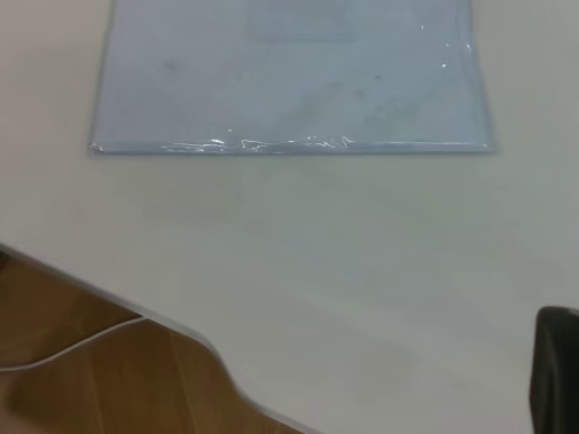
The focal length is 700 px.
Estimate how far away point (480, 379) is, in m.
0.47
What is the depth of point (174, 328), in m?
0.48
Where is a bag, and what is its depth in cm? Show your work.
Pixel: (294, 57)
Endpoints: (105, 44), (474, 42)
Size in the image = sqrt((474 - 105)^2 + (44 - 42)^2) = 369 px
Actual size ≈ 31.9 cm
Depth = focal length * actual size / size in the image = 700 * 31.9 / 369 = 60.5 cm
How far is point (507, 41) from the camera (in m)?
0.63
